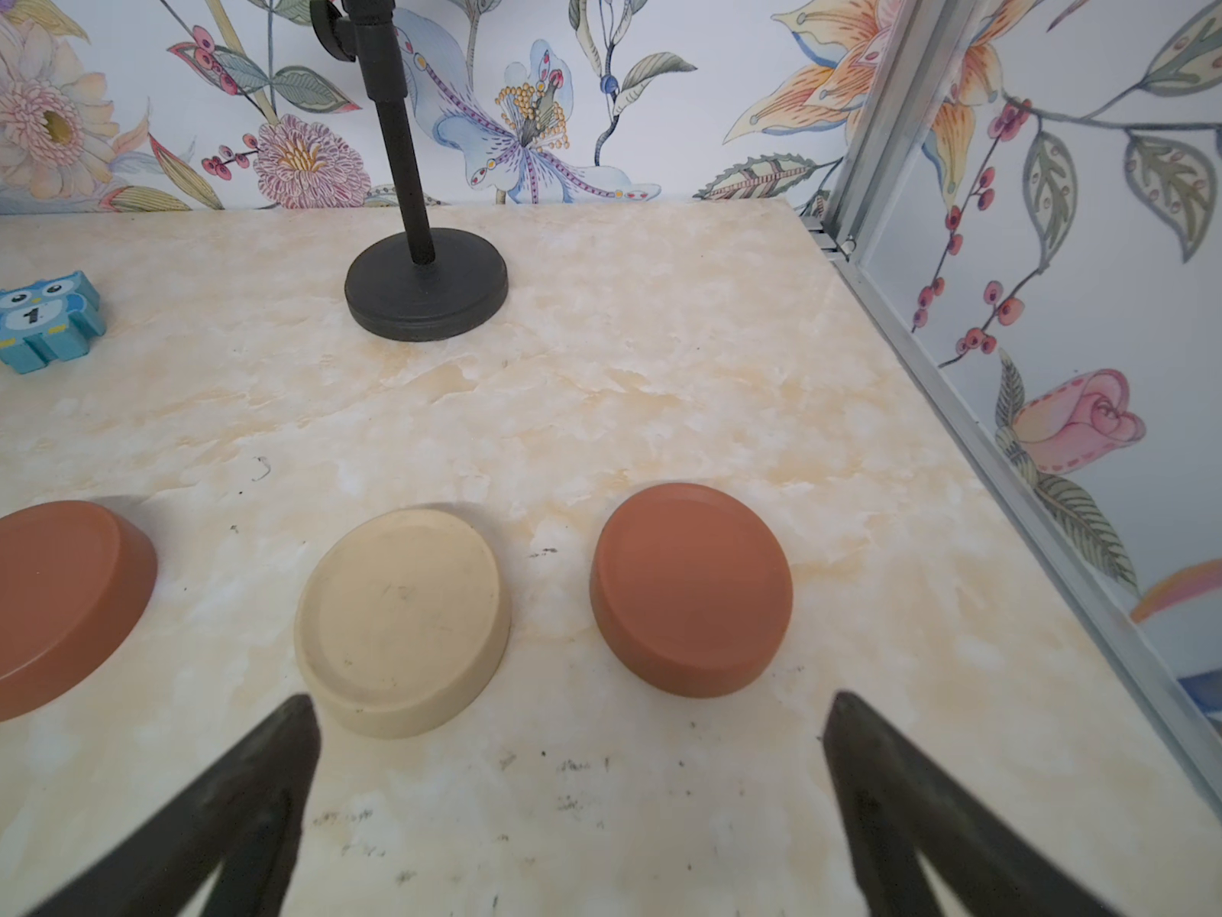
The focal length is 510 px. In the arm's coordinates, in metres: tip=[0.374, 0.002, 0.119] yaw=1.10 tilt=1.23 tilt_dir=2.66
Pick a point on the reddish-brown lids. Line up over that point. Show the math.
Reddish-brown lids: at (14, 607)
Spot straight below the gripper: (568, 840)
Offset right in the picture ≈ -0.216 m
Offset up in the picture ≈ 0.064 m
Picture right, in the arm's axes = (cos(yaw), sin(yaw)) = (cos(1.10), sin(1.10)) = (0.454, 0.891)
Picture up, in the arm's axes = (-sin(yaw), cos(yaw)) = (-0.891, 0.454)
Move = offset right × picture right + offset up × picture up = -0.216 × (0.454, 0.891) + 0.064 × (-0.891, 0.454) = (-0.155, -0.163) m
Target = tip + move = (0.374, 0.002) + (-0.155, -0.163) = (0.219, -0.161) m
Length of the move = √((-0.155)² + (-0.163)²) = 0.225 m
Lined up before the move (within 0.02 m)? 0.225 ≥ 0.02, so no
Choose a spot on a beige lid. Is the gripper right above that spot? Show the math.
Beige lid: at (401, 620)
Spot straight below the gripper: (568, 840)
Offset right in the picture ≈ -0.066 m
Offset up in the picture ≈ 0.062 m
Picture right, in the arm's axes = (cos(yaw), sin(yaw)) = (cos(1.10), sin(1.10)) = (0.454, 0.891)
Picture up, in the arm's axes = (-sin(yaw), cos(yaw)) = (-0.891, 0.454)
Move = offset right × picture right + offset up × picture up = -0.066 × (0.454, 0.891) + 0.062 × (-0.891, 0.454) = (-0.085, -0.031) m
Target = tip + move = (0.374, 0.002) + (-0.085, -0.031) = (0.289, -0.029) m
Length of the move = √((-0.085)² + (-0.031)²) = 0.090 m
Lined up (within 0.02 m)? 0.090 ≥ 0.02, so no
